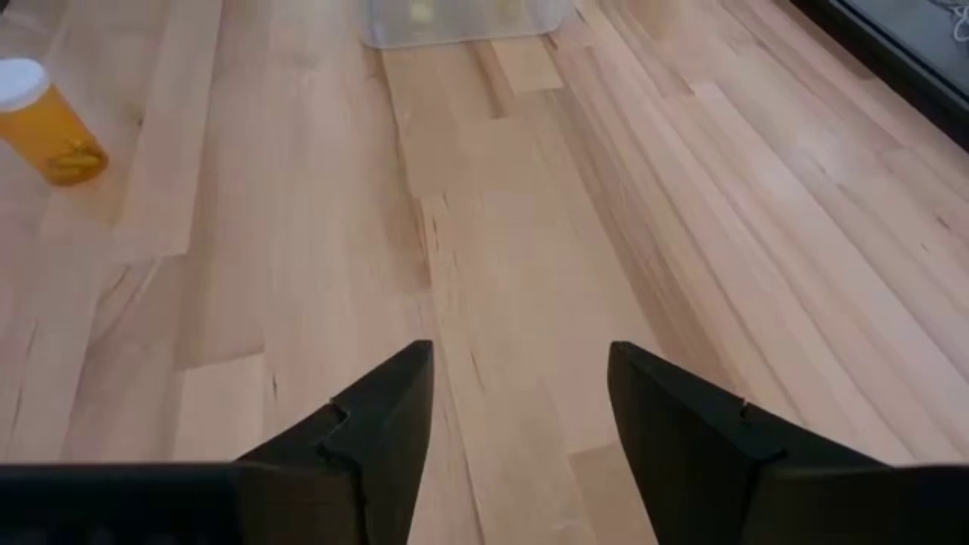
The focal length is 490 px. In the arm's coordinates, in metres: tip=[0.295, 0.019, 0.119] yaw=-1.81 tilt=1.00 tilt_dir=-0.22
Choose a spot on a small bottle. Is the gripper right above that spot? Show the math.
Small bottle: at (46, 133)
Spot straight below the gripper: (511, 499)
Gap right in the picture: about -0.286 m
Gap up in the picture: about 0.199 m
Picture right, in the arm's axes = (cos(yaw), sin(yaw)) = (cos(-1.81), sin(-1.81)) = (-0.237, -0.972)
Picture up, in the arm's axes = (-sin(yaw), cos(yaw)) = (0.972, -0.237)
Move = gap right * picture right + gap up * picture up = -0.286 * (-0.237, -0.972) + 0.199 * (0.972, -0.237) = (0.261, 0.231) m
Target = tip + move = (0.295, 0.019) + (0.261, 0.231) = (0.556, 0.250) m
Distance to move = sqrt(0.261^2 + 0.231^2) = 0.349 m
Lined up (within 0.02 m)? 0.349 >= 0.02, so no
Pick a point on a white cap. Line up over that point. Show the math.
White cap: at (24, 82)
Spot straight below the gripper: (511, 499)
Gap right in the picture: about -0.283 m
Gap up in the picture: about 0.210 m
Picture right, in the arm's axes = (cos(yaw), sin(yaw)) = (cos(-1.81), sin(-1.81)) = (-0.237, -0.972)
Picture up, in the arm's axes = (-sin(yaw), cos(yaw)) = (0.972, -0.237)
Move = gap right * picture right + gap up * picture up = -0.283 * (-0.237, -0.972) + 0.210 * (0.972, -0.237) = (0.271, 0.225) m
Target = tip + move = (0.295, 0.019) + (0.271, 0.225) = (0.566, 0.244) m
Distance to move = sqrt(0.271^2 + 0.225^2) = 0.352 m
Lined up to begin with (within 0.02 m)? 0.352 >= 0.02, so no
